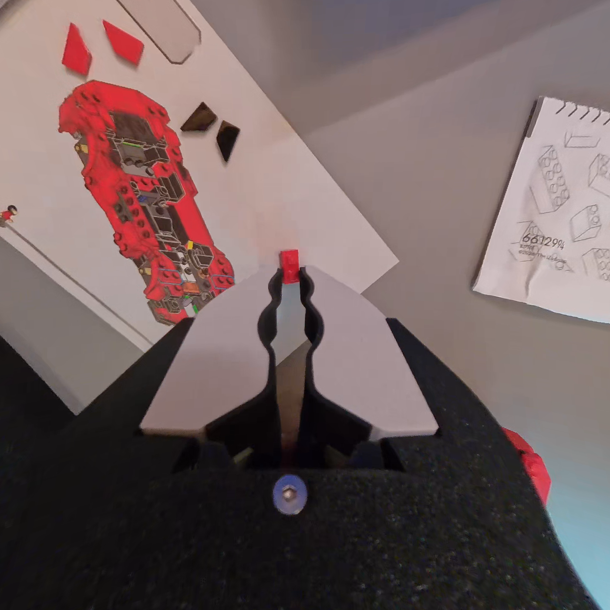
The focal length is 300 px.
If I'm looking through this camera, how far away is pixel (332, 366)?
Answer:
around 8 centimetres
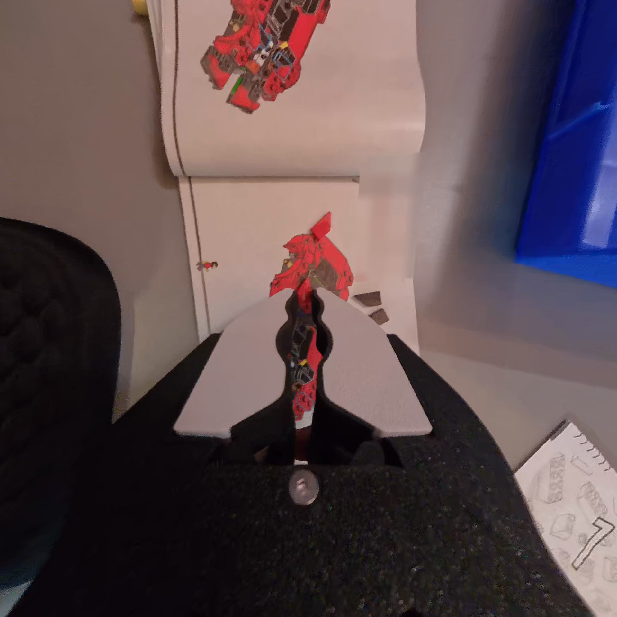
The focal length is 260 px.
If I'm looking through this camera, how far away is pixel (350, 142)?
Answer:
around 13 centimetres
